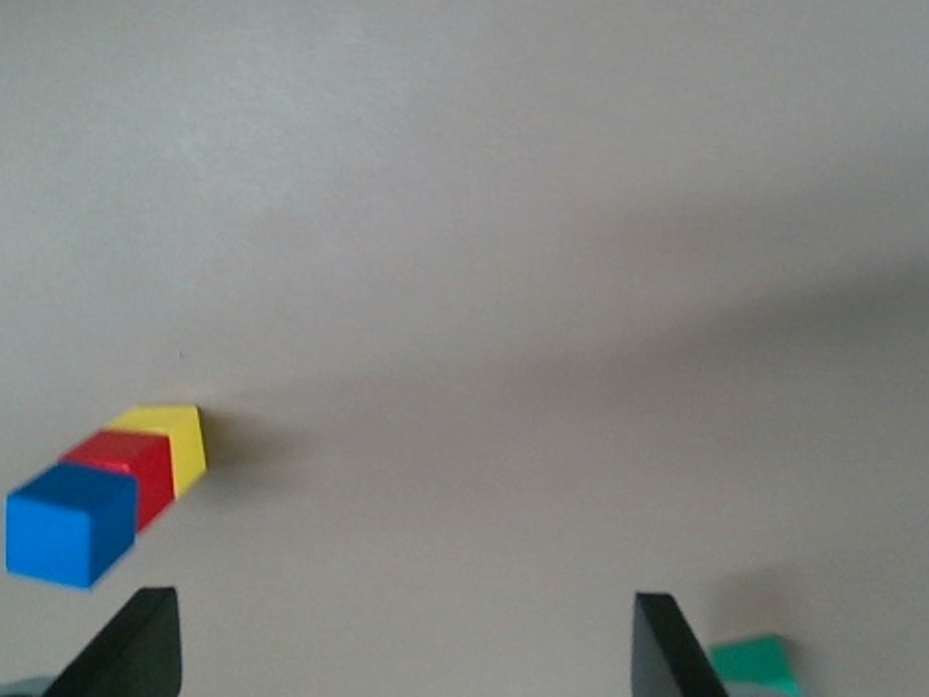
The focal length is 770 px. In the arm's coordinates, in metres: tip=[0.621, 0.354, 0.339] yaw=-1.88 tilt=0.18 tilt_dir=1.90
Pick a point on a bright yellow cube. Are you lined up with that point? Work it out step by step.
Bright yellow cube: at (156, 419)
Spot straight below the gripper: (519, 307)
Gap right in the image ≈ -0.246 m
Gap up in the image ≈ -0.078 m
Image right, in the arm's axes = (cos(yaw), sin(yaw)) = (cos(-1.88), sin(-1.88)) = (-0.304, -0.953)
Image up, in the arm's axes = (-sin(yaw), cos(yaw)) = (0.953, -0.304)
Move = gap right × image right + gap up × image up = -0.246 × (-0.304, -0.953) + (-0.078) × (0.953, -0.304) = (0.000, 0.258) m
Target = tip + move = (0.621, 0.354) + (0.000, 0.258) = (0.621, 0.612) m
Distance to move = √(0.000² + 0.258²) = 0.258 m
Lined up (within 0.02 m)? 0.258 ≥ 0.02, so no
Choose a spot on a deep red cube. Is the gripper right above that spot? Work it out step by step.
Deep red cube: at (126, 453)
Spot straight below the gripper: (519, 307)
Gap right in the image ≈ -0.235 m
Gap up in the image ≈ -0.079 m
Image right, in the arm's axes = (cos(yaw), sin(yaw)) = (cos(-1.88), sin(-1.88)) = (-0.304, -0.953)
Image up, in the arm's axes = (-sin(yaw), cos(yaw)) = (0.953, -0.304)
Move = gap right × image right + gap up × image up = -0.235 × (-0.304, -0.953) + (-0.079) × (0.953, -0.304) = (-0.004, 0.248) m
Target = tip + move = (0.621, 0.354) + (-0.004, 0.248) = (0.617, 0.602) m
Distance to move = √((-0.004)² + 0.248²) = 0.248 m
Lined up (within 0.02 m)? 0.248 ≥ 0.02, so no
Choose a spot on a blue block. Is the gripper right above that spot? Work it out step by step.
Blue block: at (68, 518)
Spot straight below the gripper: (519, 307)
Gap right in the image ≈ -0.229 m
Gap up in the image ≈ -0.090 m
Image right, in the arm's axes = (cos(yaw), sin(yaw)) = (cos(-1.88), sin(-1.88)) = (-0.304, -0.953)
Image up, in the arm's axes = (-sin(yaw), cos(yaw)) = (0.953, -0.304)
Move = gap right × image right + gap up × image up = -0.229 × (-0.304, -0.953) + (-0.090) × (0.953, -0.304) = (-0.016, 0.246) m
Target = tip + move = (0.621, 0.354) + (-0.016, 0.246) = (0.605, 0.600) m
Distance to move = √((-0.016)² + 0.246²) = 0.247 m
Lined up (within 0.02 m)? 0.247 ≥ 0.02, so no
